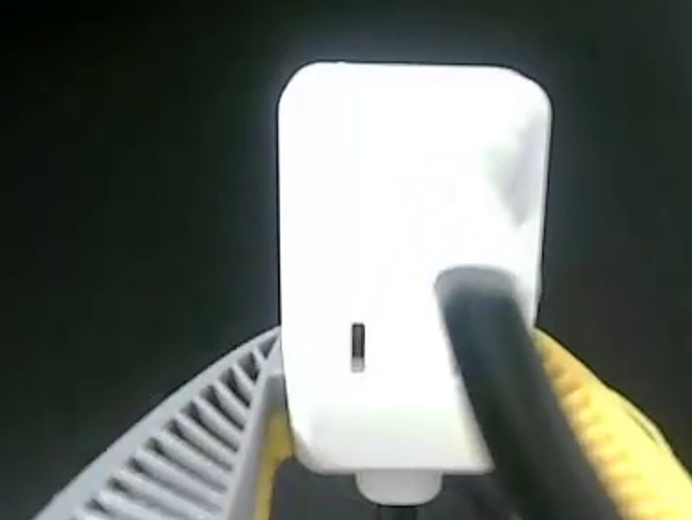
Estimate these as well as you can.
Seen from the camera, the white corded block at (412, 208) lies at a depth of 4 in.
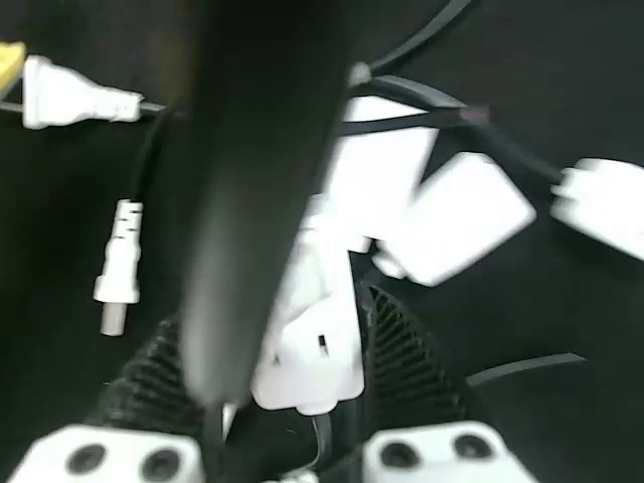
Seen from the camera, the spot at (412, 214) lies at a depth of 7 in.
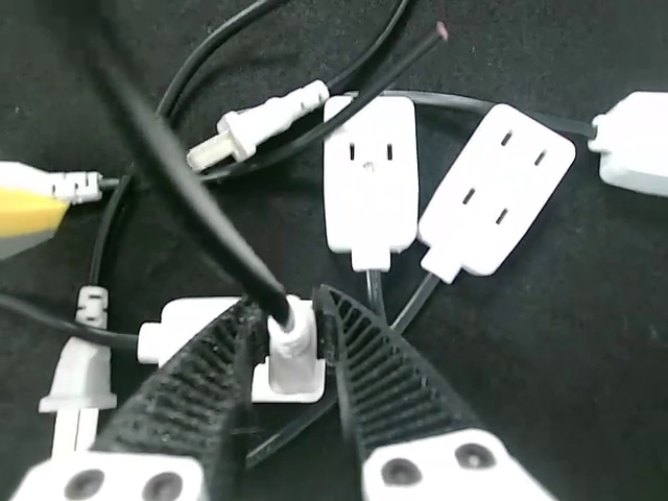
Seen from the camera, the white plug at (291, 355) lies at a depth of 5 in.
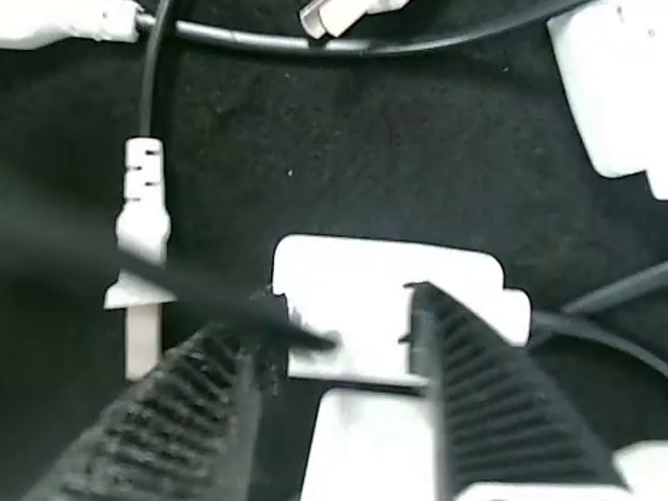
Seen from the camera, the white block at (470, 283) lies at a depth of 5 in.
